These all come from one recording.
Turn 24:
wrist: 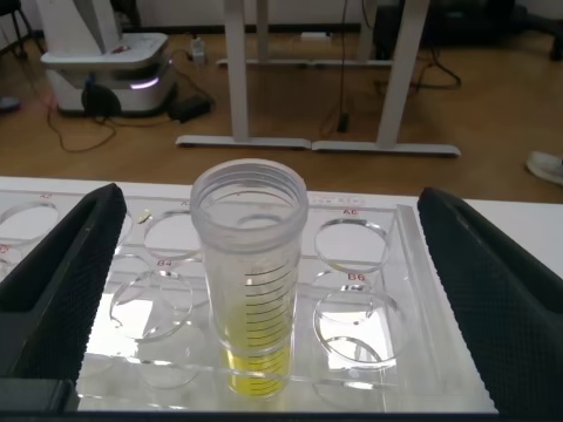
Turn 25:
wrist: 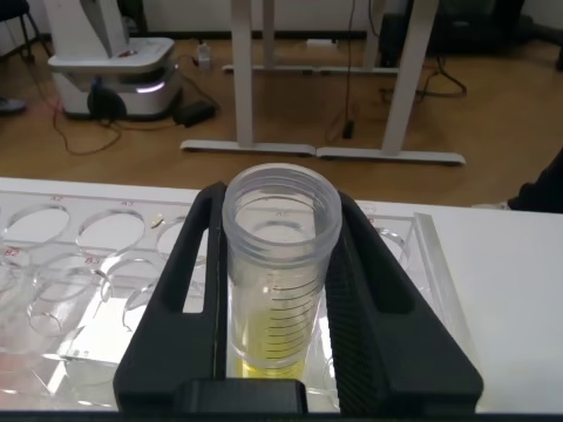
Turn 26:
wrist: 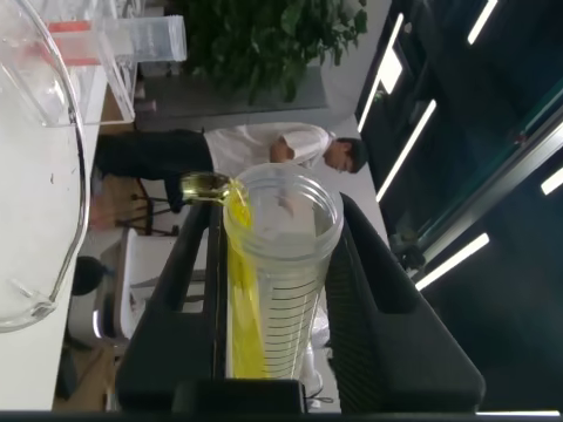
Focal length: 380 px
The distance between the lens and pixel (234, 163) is 7.0 feet.
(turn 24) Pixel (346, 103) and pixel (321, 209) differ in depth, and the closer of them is pixel (321, 209).
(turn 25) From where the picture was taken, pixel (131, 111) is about 6.0 feet away.
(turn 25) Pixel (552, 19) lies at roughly 9.0 feet from the camera.
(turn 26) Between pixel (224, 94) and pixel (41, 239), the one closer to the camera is pixel (41, 239).
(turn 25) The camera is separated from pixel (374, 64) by 8.0 feet.
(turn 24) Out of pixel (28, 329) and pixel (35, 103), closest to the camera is pixel (28, 329).
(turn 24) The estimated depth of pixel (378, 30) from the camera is 7.8 feet.
